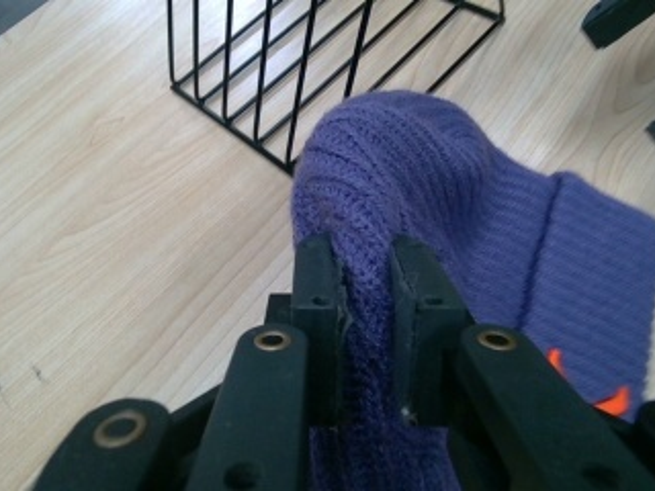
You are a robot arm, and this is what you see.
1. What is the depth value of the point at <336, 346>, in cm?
8.0 cm
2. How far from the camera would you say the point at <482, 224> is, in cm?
19.1 cm
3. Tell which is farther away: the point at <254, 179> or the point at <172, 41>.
The point at <172, 41>
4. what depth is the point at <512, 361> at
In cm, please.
6.6 cm
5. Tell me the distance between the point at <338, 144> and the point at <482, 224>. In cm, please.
8.6 cm
